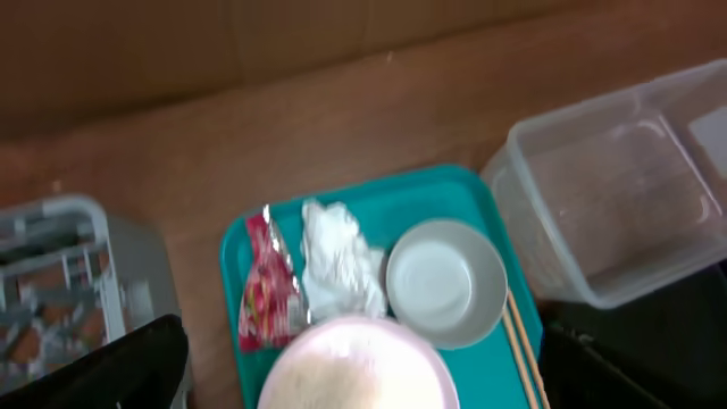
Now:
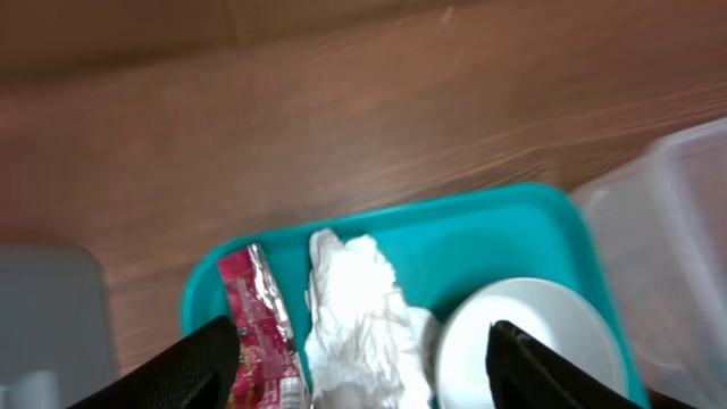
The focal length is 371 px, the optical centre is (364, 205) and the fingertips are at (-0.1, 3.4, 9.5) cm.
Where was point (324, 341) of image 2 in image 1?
[314, 272]
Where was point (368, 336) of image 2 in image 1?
[342, 265]
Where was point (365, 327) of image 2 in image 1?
[340, 260]
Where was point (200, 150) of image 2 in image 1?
[224, 157]
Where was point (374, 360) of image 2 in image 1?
[347, 280]
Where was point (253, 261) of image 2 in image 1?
[266, 221]
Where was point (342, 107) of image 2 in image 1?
[319, 123]
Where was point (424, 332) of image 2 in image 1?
[380, 262]
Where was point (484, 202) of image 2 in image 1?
[418, 179]
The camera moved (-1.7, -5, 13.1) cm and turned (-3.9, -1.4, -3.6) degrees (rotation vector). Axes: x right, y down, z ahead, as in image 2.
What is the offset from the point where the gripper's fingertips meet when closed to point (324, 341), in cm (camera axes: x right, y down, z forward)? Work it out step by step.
In image 1: (314, 272)
Lens distortion: small
With the camera's turn undone = (314, 272) rotated by (3.9, 1.4, 3.6) degrees = (320, 243)
Shift in y = 243 − 341 = -98 px
Pixels from centre = 243 − 205 = 38 px
Depth = (focal length × move down − pixels from centre × move ahead) ÷ shift = (371 × (-5) − 38 × 13.1) ÷ (-98) = (-1855 − 497.8) ÷ (-98) = -2352.8 ÷ (-98) = 24.0 cm
Right of the camera = (x − centre x) × depth ÷ focal length = (324 − 364) × 24.0 ÷ 371 = -2.6 cm
Down from the camera = (y − centre y) × depth ÷ focal length = (341 − 205) × 24.0 ÷ 371 = 8.8 cm
From the fingertips = (right, down, depth) − fingertips = (-2.6, 8.8, 24.0) − (-0.1, 3.4, 9.5) = (-2.5, 5.4, 14.5) cm
Between the fingers? no
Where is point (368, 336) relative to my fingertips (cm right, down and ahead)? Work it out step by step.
In image 1: (342, 265)
Lens distortion: small
With the camera's turn undone = (342, 265) rotated by (3.9, 1.4, 3.6) degrees = (348, 238)
Shift in y = 238 − 336 = -98 px
Pixels from centre = 238 − 205 = 33 px
Depth = (focal length × move down − pixels from centre × move ahead) ÷ shift = (371 × (-5) − 33 × 13.1) ÷ (-98) = (-1855 − 432.3) ÷ (-98) = -2287.3 ÷ (-98) = 23.3 cm
Right of the camera = (x − centre x) × depth ÷ focal length = (368 − 364) × 23.3 ÷ 371 = 0.3 cm
Down from the camera = (y − centre y) × depth ÷ focal length = (336 − 205) × 23.3 ÷ 371 = 8.2 cm
From the fingertips = (right, down, depth) − fingertips = (0.3, 8.2, 23.3) − (-0.1, 3.4, 9.5) = (0.4, 4.8, 13.8) cm
Between the fingers? no
